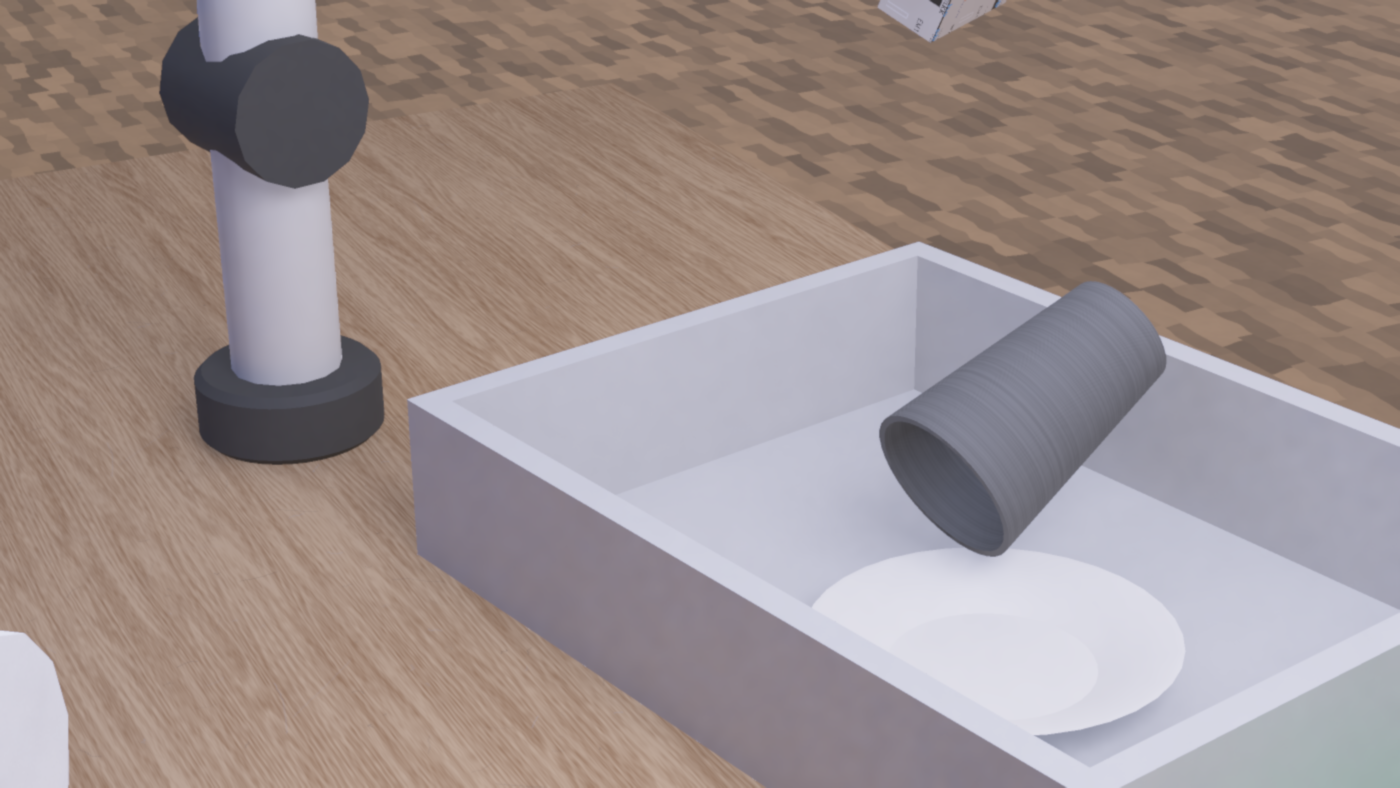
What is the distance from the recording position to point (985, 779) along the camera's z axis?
2.621 feet

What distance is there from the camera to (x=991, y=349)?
1.019 m

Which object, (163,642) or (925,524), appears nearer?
(163,642)

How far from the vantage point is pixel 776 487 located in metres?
1.127

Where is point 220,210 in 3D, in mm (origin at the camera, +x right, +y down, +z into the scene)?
(-224, -86, 1140)

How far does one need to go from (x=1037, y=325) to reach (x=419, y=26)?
3.950m

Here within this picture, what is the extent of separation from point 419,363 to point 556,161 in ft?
1.092

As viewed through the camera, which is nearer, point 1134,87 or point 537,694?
point 537,694

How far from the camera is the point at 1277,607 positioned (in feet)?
3.340

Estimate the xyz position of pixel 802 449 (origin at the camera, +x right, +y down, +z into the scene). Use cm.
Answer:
(4.9, 2.7, 116.5)

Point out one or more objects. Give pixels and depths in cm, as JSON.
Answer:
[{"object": "cup", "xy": [1022, 416], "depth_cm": 98.9}]

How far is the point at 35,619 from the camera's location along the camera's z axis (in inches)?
40.47

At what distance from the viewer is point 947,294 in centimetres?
118.8

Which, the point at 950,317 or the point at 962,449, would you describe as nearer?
the point at 962,449

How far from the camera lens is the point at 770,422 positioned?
1171mm

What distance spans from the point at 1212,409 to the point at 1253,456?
0.028 m

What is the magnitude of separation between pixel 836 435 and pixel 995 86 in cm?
332.9

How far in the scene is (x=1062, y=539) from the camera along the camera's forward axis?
1.076 meters
